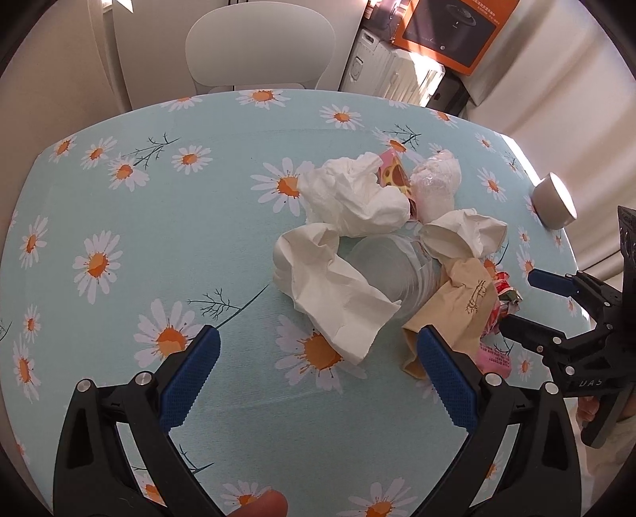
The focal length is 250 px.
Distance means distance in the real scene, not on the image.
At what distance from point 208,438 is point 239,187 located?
0.196 meters

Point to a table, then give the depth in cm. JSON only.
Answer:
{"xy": [223, 222], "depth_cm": 18.0}

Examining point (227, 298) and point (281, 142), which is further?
point (281, 142)

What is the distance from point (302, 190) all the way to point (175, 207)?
0.373ft

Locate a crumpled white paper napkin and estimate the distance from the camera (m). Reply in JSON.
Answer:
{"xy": [338, 302], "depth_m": 0.133}

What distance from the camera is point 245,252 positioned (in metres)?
0.174

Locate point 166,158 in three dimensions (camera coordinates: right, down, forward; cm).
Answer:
(-14.7, -9.8, 19.2)

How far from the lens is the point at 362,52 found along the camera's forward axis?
0.739 m

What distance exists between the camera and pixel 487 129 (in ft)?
1.250

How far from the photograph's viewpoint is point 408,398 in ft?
0.510

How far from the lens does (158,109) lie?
8.59 inches

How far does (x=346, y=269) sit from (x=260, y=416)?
111 millimetres

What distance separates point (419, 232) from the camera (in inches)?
8.02

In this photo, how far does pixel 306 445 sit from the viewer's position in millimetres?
130

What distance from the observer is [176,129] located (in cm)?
20.8

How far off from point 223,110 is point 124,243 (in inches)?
7.27

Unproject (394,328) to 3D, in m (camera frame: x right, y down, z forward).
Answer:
(0.059, 0.053, 0.175)

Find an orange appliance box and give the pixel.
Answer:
[453,28]

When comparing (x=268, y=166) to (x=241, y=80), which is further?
(x=241, y=80)

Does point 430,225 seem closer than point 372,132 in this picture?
Yes
